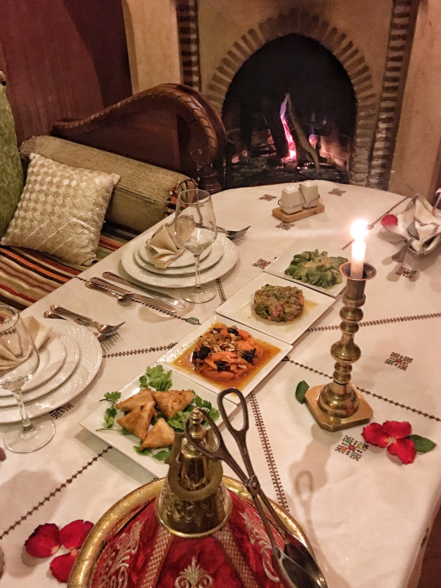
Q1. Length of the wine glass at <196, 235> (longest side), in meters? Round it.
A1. 0.2 m

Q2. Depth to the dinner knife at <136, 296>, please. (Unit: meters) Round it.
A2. 1.5 m

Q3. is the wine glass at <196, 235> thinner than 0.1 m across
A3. Yep

